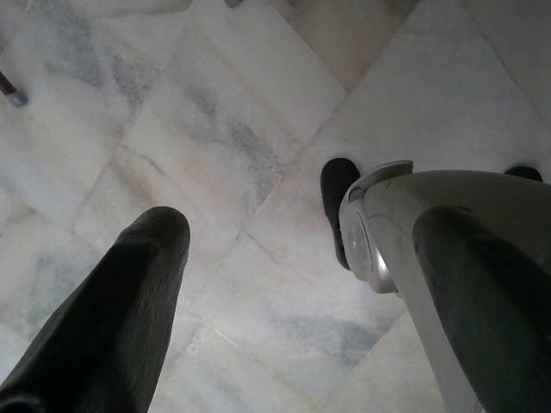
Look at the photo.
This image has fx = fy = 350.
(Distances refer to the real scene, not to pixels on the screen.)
[INFO] d(the point at (429, 225), the point at (14, 238)): 0.797 m
[INFO] lens-to-point at (14, 238) distance: 0.667 m
[INFO] closest to lens, the point at (113, 268) or the point at (430, 230): The point at (113, 268)
[INFO] depth at the point at (157, 147): 0.619 m
[INFO] range to the point at (429, 225): 0.096 m
